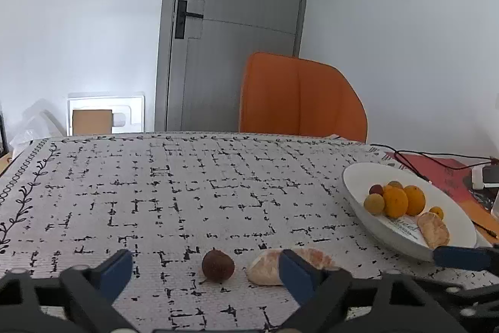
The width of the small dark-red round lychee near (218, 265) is 2.6 cm.
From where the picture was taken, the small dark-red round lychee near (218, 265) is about 20.6 cm away.
